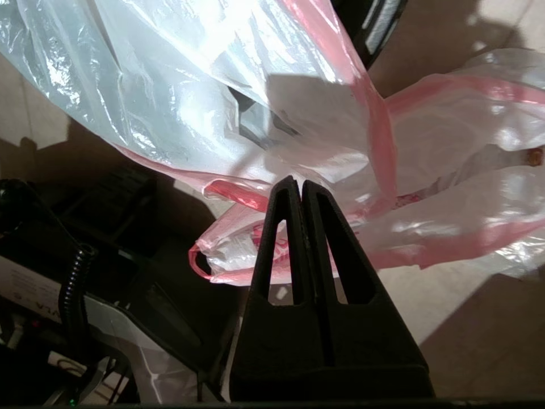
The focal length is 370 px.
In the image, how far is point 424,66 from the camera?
0.41 metres

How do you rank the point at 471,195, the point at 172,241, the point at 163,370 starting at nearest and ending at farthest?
the point at 471,195, the point at 163,370, the point at 172,241

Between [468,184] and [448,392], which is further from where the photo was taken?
[448,392]

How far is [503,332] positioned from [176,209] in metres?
0.57

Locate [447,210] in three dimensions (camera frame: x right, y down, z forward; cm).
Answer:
(15.9, 0.5, 33.2)

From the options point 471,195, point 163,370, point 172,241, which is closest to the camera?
point 471,195

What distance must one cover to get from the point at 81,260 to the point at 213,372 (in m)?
0.24

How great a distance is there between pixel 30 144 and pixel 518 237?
726 mm

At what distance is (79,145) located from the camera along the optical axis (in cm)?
60.1

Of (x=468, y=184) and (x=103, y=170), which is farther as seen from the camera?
(x=103, y=170)

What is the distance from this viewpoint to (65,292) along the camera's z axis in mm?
381

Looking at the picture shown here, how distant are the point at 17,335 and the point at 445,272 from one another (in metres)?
0.61

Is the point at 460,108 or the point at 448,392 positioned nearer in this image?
the point at 460,108

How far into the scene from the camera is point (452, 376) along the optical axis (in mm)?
684

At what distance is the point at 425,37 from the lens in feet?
1.30

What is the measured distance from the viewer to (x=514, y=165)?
354 mm

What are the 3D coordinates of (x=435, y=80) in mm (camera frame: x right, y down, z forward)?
(159, -121, 357)

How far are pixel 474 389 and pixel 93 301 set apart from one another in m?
0.69

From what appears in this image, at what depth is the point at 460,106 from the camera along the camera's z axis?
14.20 inches

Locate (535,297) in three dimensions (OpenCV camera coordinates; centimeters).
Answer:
(39.1, 13.8, 54.0)

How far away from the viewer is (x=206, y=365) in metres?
0.49

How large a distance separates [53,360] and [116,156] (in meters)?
0.31

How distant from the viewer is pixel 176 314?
0.47 m
